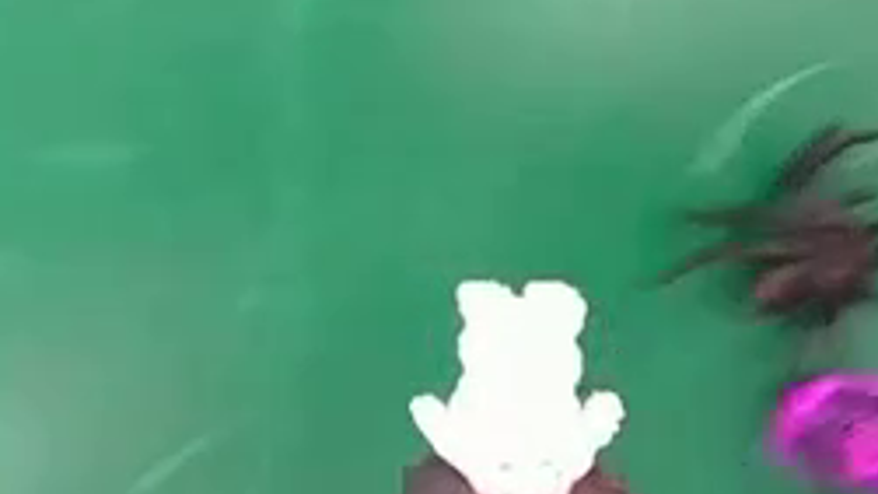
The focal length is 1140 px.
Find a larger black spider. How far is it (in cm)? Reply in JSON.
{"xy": [813, 247], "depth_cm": 13.7}
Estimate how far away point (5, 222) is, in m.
0.13
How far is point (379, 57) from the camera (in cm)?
12.8
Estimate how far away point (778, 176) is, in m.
0.14
